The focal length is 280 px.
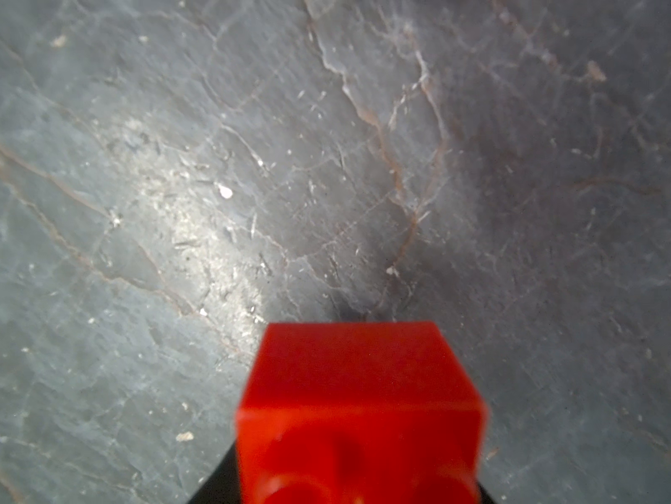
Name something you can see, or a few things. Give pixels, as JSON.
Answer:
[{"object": "red brick", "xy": [360, 414]}]

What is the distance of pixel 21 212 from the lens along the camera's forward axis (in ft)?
0.284

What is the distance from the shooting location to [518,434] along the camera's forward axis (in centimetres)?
11.3

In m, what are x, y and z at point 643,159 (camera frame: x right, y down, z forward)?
(0.097, -0.027, 0.086)

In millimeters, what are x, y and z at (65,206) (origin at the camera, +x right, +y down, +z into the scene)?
(-82, -13, 86)

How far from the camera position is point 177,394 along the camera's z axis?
0.104 meters

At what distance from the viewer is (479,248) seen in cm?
9.3

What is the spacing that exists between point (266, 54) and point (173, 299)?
7.6cm

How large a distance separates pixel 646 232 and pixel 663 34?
5.5 cm

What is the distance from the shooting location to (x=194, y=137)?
82 millimetres

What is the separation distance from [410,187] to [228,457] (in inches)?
3.15

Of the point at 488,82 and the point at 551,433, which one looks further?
the point at 551,433

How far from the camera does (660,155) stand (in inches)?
3.38

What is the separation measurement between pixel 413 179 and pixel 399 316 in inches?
1.71

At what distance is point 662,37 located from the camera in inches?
3.05

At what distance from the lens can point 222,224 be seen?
89mm

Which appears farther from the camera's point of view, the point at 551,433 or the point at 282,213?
the point at 551,433
